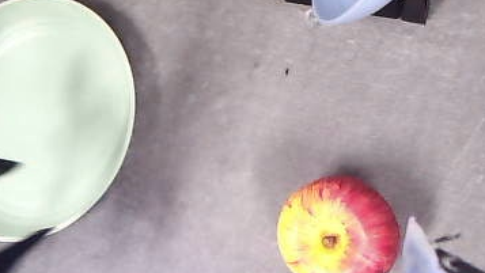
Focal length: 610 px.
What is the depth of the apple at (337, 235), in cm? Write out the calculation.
Real size ≈ 6.7 cm
Opposite edges: (290, 267), (386, 203)
Size in the image = √((386 - 290)² + (267 - 203)²) = 115 px
Depth = focal length × real size / size in the image = 610 × 6.7 / 115 = 35.5 cm
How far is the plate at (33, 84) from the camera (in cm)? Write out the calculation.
Real size ≈ 19.3 cm
Opposite edges: (5, 3), (56, 228)
Size in the image = √((56 - 5)² + (228 - 3)²) = 231 px
Depth = focal length × real size / size in the image = 610 × 19.3 / 231 = 51.0 cm
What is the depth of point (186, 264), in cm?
44.4
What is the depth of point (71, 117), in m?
0.498
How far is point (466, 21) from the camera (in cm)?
40.5
